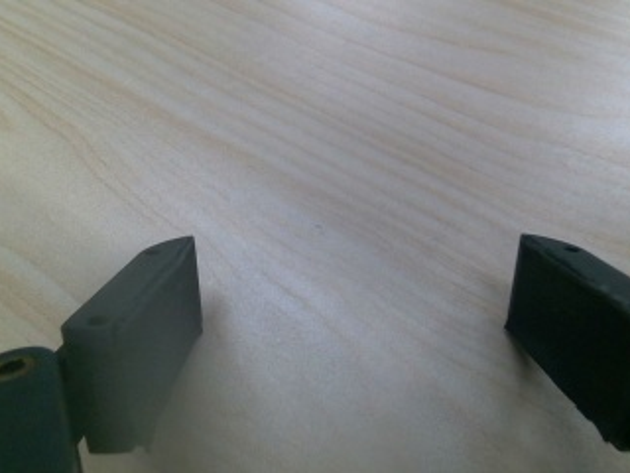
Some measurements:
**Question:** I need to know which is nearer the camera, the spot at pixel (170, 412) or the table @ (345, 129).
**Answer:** the spot at pixel (170, 412)

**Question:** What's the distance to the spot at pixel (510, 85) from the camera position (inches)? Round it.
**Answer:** 6 inches

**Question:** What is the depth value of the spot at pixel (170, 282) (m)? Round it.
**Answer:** 0.07 meters

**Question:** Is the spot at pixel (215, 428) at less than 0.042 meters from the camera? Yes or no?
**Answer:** no

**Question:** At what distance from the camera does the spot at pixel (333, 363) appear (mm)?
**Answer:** 99 millimeters

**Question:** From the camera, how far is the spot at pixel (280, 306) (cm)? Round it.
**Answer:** 11 centimeters

